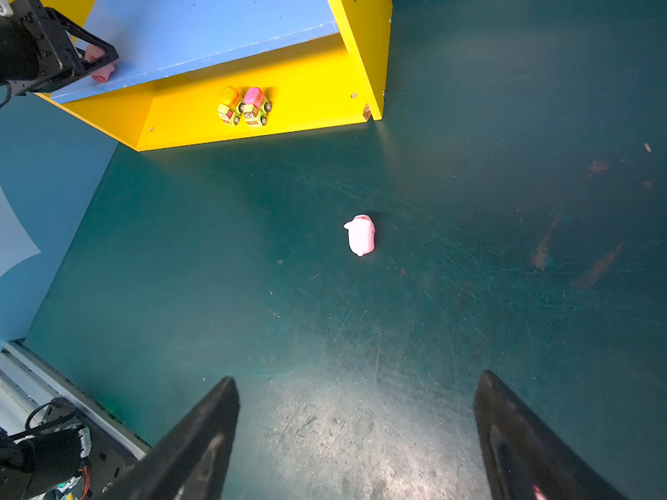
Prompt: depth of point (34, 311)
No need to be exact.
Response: About 57 cm.

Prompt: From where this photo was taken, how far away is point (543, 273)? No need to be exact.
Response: About 26 cm.

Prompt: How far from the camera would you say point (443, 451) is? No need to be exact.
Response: About 27 cm.

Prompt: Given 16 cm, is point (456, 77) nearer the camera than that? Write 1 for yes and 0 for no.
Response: 0

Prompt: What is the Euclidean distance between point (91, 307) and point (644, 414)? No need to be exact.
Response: About 72 cm.

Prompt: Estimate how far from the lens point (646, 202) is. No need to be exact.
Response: About 24 cm.

